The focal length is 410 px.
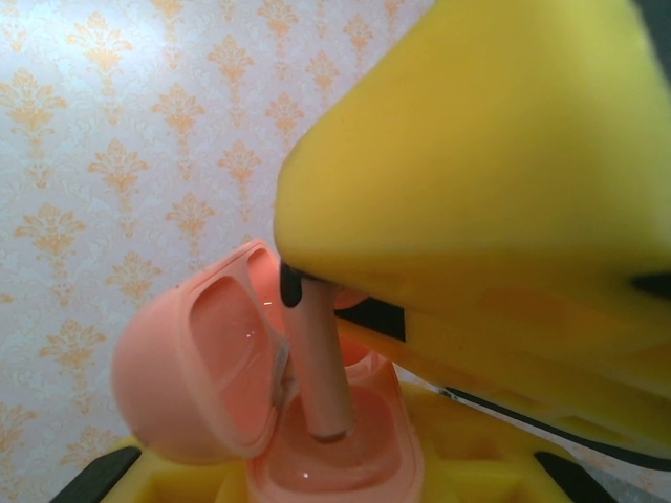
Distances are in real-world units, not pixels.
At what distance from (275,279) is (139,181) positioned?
42.3 centimetres

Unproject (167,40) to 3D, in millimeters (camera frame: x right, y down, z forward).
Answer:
(-182, -237, 456)

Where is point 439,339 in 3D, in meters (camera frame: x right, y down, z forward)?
(0.017, 0.013, 0.062)

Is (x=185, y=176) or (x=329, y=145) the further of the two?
(x=185, y=176)

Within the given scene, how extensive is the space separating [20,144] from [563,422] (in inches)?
18.79

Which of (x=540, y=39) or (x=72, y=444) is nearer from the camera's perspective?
(x=540, y=39)

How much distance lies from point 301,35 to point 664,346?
2.015 ft

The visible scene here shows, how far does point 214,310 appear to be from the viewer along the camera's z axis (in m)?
0.063

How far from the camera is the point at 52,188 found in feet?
1.331

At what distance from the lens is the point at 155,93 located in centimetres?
45.5

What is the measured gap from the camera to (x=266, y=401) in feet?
0.210

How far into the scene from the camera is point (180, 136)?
47.7 cm

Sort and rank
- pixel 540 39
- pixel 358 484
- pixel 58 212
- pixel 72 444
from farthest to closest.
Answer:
pixel 72 444 → pixel 58 212 → pixel 358 484 → pixel 540 39

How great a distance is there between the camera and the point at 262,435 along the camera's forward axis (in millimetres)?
58

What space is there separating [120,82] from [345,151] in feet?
1.576

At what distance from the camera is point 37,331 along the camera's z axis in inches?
16.20

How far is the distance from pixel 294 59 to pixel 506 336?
1.930 ft

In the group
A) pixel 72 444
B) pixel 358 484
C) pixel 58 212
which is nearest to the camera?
pixel 358 484

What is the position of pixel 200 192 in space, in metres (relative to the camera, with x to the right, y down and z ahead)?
(-0.158, -0.073, 0.500)

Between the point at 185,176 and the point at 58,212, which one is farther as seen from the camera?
the point at 185,176

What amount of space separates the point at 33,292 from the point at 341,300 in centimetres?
45.8

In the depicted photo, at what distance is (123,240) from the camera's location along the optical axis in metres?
0.452

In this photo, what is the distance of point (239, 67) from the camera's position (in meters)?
0.511
